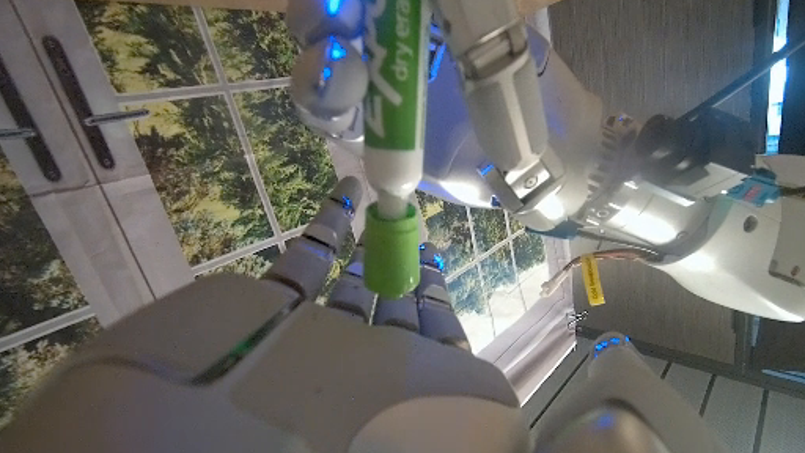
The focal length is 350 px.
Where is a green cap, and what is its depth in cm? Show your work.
Position in the image: (389, 249)
Opposite edges: (391, 219), (391, 296)
Size in the image = 296 − 219 = 77 px
True size ≈ 2.2 cm
Distance = focal length × true size / size in the image = 350 × 2.2 / 77 = 10.0 cm
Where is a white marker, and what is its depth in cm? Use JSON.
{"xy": [392, 60], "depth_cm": 7.9}
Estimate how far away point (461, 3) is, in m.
0.072
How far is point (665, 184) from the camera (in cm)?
15.6
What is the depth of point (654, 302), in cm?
192.7
